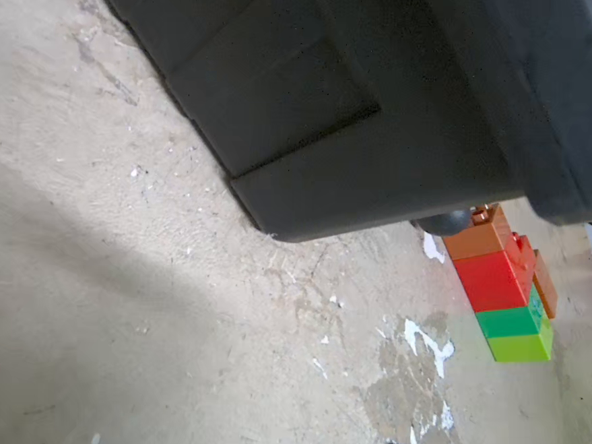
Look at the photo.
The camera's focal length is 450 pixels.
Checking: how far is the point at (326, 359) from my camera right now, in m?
0.203 m
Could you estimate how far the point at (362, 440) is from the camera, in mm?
210 mm
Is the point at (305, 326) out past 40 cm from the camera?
No
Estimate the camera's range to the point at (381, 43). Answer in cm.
12.4 cm
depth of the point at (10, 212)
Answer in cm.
10.5 cm
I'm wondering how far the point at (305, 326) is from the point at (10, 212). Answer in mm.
128 mm
